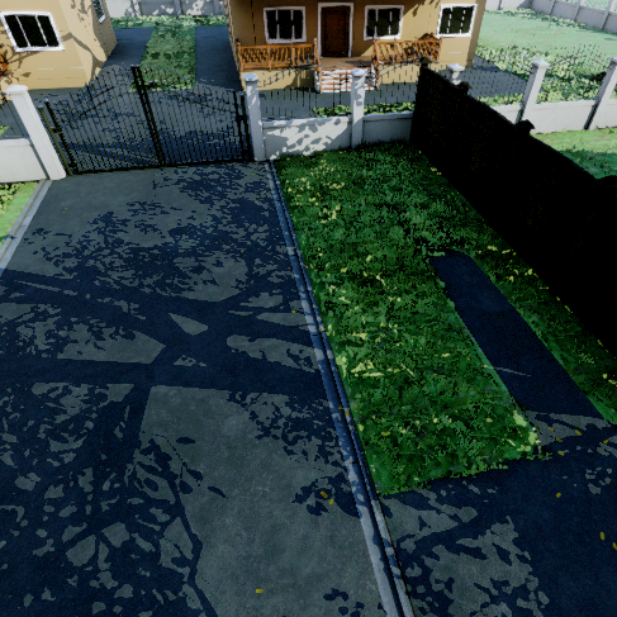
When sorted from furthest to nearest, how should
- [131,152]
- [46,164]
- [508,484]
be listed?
1. [131,152]
2. [46,164]
3. [508,484]

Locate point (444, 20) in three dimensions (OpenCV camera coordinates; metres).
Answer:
(7.14, -14.95, 21.53)

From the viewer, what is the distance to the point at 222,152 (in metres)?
14.9

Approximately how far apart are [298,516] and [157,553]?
1868mm

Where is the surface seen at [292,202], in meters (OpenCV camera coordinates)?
(-0.44, -3.06, 11.98)

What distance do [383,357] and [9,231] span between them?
10439 mm

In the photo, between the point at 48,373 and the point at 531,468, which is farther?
the point at 48,373

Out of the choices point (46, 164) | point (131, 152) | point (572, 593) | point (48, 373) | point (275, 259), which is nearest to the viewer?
point (572, 593)

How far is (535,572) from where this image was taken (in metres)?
4.79

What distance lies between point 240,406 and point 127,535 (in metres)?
2.38

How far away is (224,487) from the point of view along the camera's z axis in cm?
588

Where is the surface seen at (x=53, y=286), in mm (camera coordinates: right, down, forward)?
(-5633, -457, 9447)

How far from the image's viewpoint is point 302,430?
6532 millimetres

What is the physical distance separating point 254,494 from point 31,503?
10.2ft

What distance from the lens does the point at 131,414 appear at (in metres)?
6.86

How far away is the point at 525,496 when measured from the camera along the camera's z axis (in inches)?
215

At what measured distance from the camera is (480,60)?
24611mm

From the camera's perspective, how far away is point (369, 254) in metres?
9.80

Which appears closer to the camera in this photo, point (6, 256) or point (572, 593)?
point (572, 593)

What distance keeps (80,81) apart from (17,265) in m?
15.0

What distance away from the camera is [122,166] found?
1384 cm

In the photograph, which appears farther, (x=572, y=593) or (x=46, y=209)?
(x=46, y=209)

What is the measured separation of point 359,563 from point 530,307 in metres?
6.16
